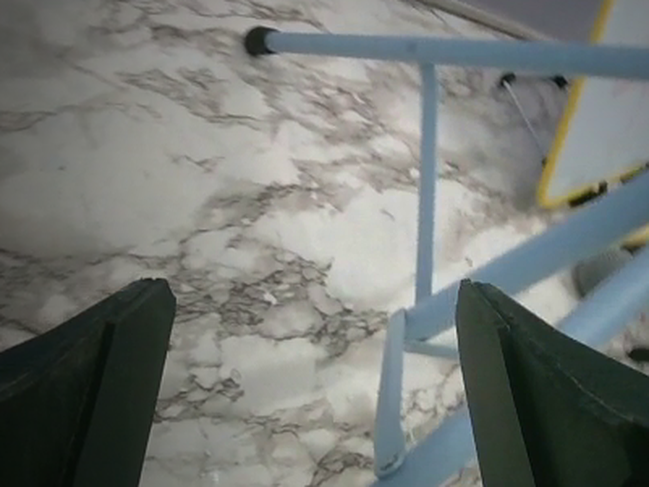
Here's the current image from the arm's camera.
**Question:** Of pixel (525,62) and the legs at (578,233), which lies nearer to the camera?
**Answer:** Between pixel (525,62) and the legs at (578,233), the one closer to the camera is the legs at (578,233).

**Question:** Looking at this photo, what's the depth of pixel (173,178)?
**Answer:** From the viewpoint of this photo, pixel (173,178) is 34.8 cm away.

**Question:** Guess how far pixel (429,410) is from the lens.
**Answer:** Pixel (429,410) is at a depth of 38.1 cm.

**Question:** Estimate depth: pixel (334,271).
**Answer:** The range from the camera to pixel (334,271) is 38.7 cm.

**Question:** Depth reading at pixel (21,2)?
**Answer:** The z-distance from the camera to pixel (21,2) is 34.1 cm.

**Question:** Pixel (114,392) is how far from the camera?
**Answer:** Pixel (114,392) has a depth from the camera of 11.5 cm.

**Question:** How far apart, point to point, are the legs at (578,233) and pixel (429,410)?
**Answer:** The actual distance between the legs at (578,233) and pixel (429,410) is close to 18.9 cm.

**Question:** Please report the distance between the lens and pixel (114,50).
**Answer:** The scene depth at pixel (114,50) is 36.4 cm.

